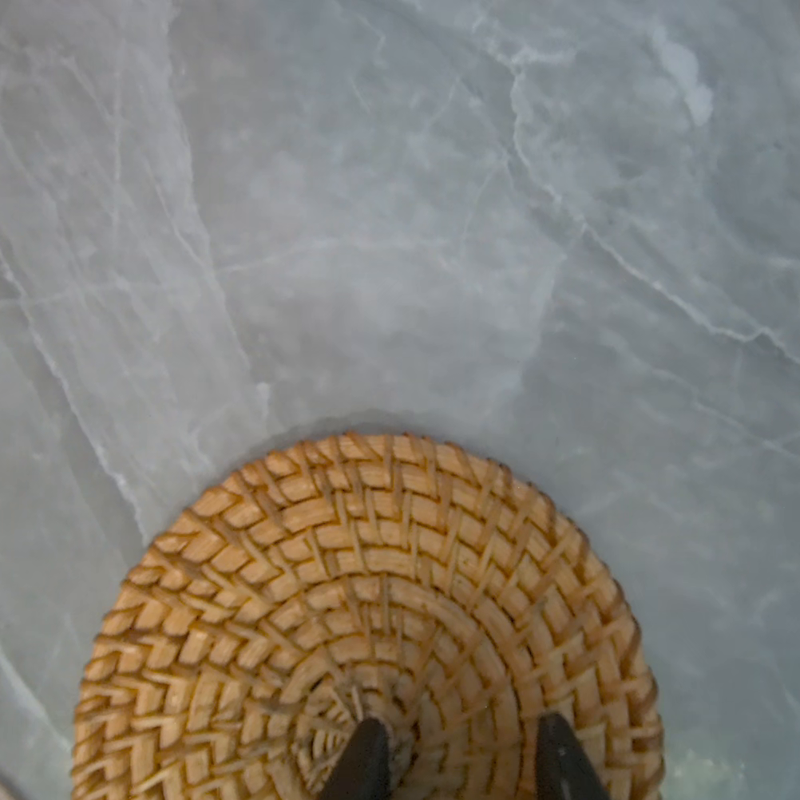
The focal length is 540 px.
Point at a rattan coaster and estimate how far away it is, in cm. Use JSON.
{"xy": [360, 571], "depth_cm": 9.7}
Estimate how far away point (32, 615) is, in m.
0.106
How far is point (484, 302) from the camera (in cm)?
11.2
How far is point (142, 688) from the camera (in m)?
0.097
